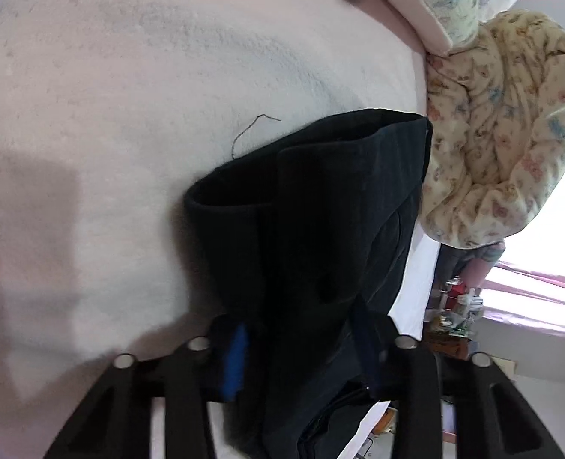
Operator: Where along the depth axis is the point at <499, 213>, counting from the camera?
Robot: 0.37 m
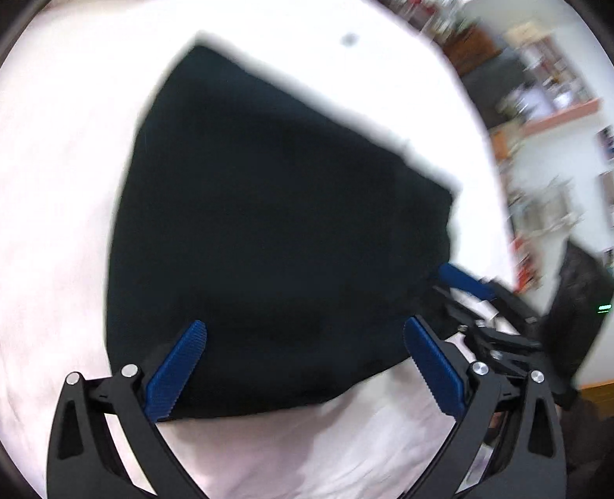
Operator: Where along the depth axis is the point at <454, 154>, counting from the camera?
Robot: 0.45 m
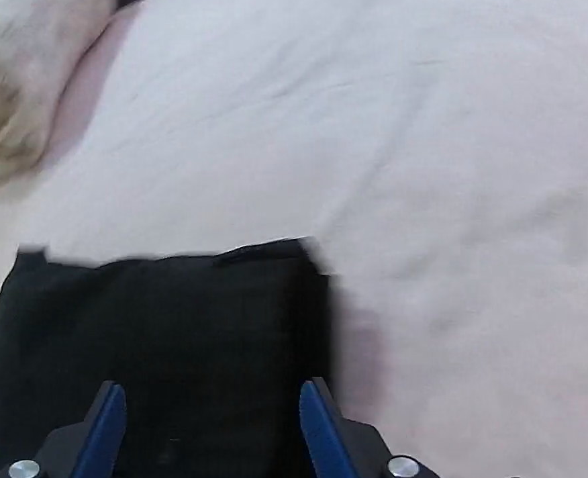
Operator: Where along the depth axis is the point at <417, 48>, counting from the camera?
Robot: 0.43 m
